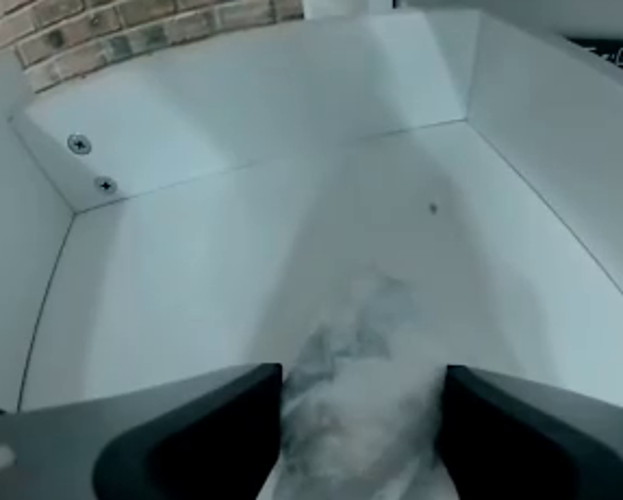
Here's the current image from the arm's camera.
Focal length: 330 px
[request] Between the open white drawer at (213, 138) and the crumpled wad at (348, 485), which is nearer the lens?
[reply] crumpled wad
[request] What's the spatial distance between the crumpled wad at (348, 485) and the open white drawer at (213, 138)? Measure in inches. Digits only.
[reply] 7.1
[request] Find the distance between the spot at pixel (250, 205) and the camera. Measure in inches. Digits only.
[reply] 7.2
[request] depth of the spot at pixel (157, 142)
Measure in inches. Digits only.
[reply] 7.2
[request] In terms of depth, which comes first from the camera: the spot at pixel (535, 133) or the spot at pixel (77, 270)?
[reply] spot at pixel (535, 133)
